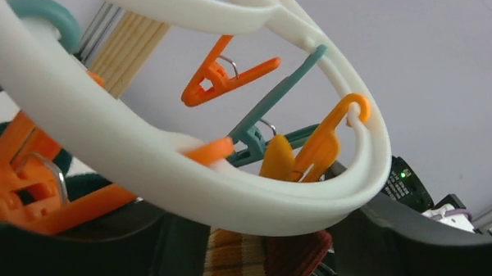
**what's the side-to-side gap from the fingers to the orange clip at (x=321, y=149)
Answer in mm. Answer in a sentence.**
Relative to the jaws, the side-to-side position of the orange clip at (x=321, y=149) is 20mm to the right.

